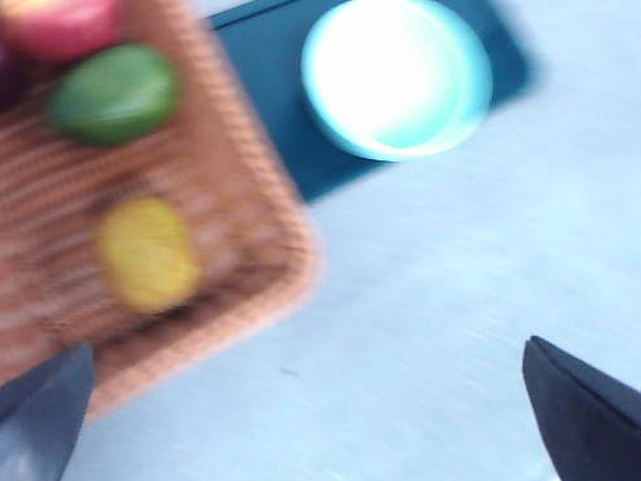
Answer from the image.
the yellow-brown fruit @ (149, 252) depth estimate	338 mm.
camera-to-point at (357, 80) distance	446 mm.
more remote of the point at (444, 7) and the point at (4, 280)	The point at (444, 7).
direct distance the point at (357, 80)–the yellow-brown fruit @ (149, 252)	212 mm.
the point at (458, 209) observed depth	454 mm.
viewer distance to the point at (48, 311)	364 mm.
camera range to the point at (286, 404)	391 mm.
